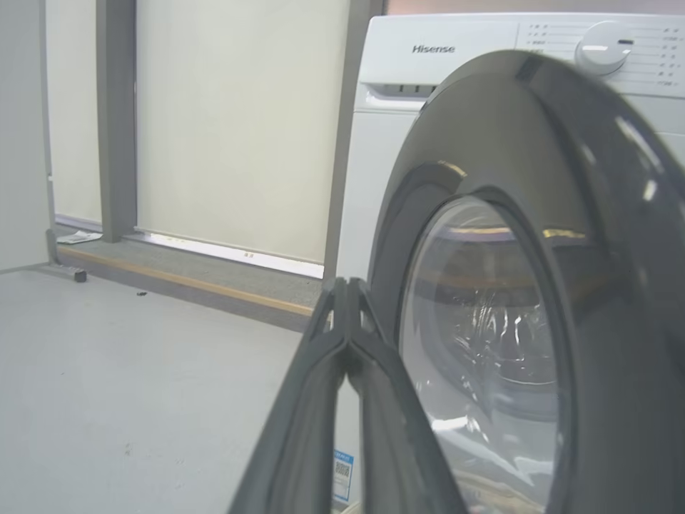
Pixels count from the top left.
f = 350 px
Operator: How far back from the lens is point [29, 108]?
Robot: 1.46 m.
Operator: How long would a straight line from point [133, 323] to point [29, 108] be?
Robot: 1.04 m.
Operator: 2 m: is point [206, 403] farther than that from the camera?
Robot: No.
